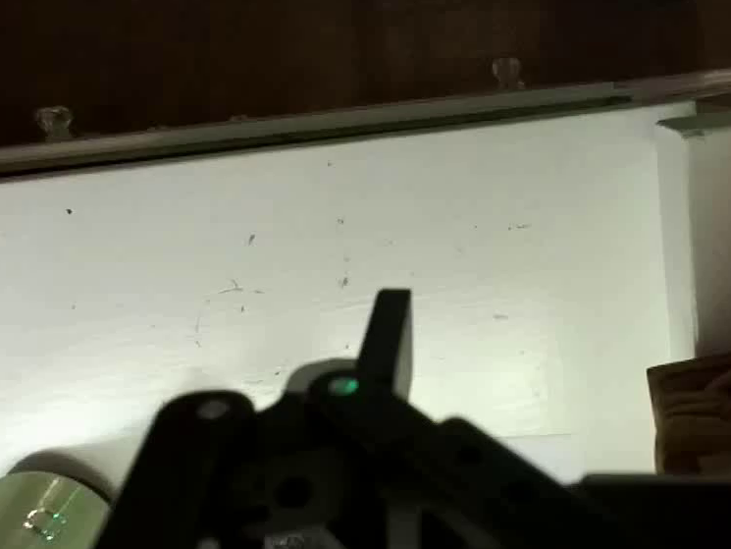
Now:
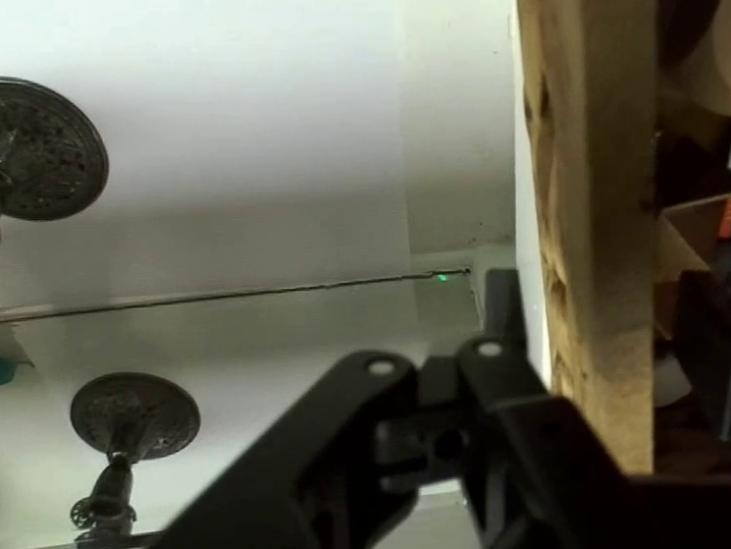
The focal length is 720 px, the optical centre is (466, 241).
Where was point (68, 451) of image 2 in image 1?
out of view
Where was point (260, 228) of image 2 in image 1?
out of view
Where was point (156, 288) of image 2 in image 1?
out of view
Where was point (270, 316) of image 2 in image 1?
out of view
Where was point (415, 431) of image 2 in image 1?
on the gripper
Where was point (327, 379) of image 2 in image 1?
on the gripper
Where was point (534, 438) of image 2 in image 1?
on the gripper
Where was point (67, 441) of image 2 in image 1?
out of view
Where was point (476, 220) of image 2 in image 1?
out of view
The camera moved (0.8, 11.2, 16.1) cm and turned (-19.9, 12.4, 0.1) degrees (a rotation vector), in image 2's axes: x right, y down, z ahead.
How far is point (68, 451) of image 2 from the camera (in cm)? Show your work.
Match in image 1: out of view, so can't triangulate
Depth ≈ 56.7 cm
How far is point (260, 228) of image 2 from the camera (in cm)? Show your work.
Match in image 1: out of view, so can't triangulate
Depth ≈ 48.4 cm
